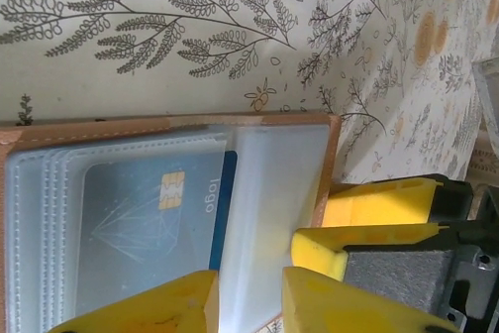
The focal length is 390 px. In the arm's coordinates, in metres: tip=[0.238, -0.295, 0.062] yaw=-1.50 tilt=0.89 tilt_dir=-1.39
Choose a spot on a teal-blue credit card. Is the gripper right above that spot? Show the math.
Teal-blue credit card: pixel (151, 225)
Spot straight below the gripper: (152, 232)
Gap right in the image ~ 0.000 m
Gap up in the image ~ 0.003 m
Image right, in the arm's axes = (cos(yaw), sin(yaw)) = (cos(-1.50), sin(-1.50)) = (0.071, -0.997)
Image up, in the arm's axes = (-sin(yaw), cos(yaw)) = (0.997, 0.071)
Move = gap right * image right + gap up * image up = 0.000 * (0.071, -0.997) + 0.003 * (0.997, 0.071) = (0.003, 0.000) m
New position = tip + move = (0.238, -0.295) + (0.003, 0.000) = (0.241, -0.295) m
Length of the move = sqrt(0.003**2 + 0.000**2) = 0.003 m
Lined up (within 0.02 m)? 0.003 < 0.02, so yes
